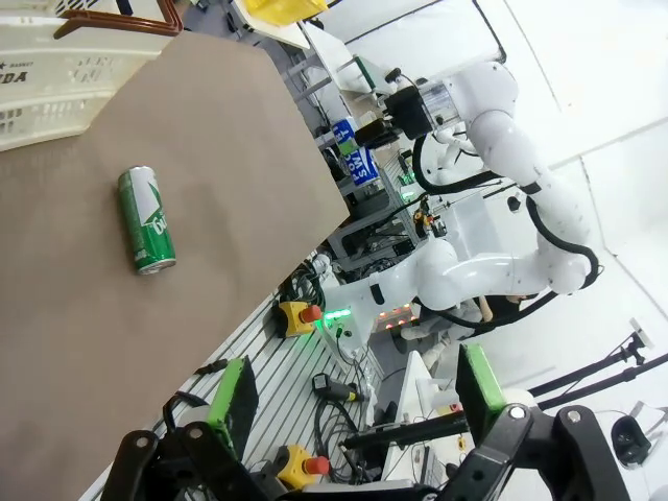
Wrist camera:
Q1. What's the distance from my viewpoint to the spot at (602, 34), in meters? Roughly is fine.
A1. 3.00 meters

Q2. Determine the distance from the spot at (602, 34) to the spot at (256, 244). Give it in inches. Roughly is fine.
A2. 185 inches

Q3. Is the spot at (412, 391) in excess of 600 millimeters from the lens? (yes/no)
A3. yes

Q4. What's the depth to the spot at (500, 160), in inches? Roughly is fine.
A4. 24 inches

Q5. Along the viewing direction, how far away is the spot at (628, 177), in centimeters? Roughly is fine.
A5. 357 centimeters

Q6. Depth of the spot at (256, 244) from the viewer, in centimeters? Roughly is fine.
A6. 68 centimeters

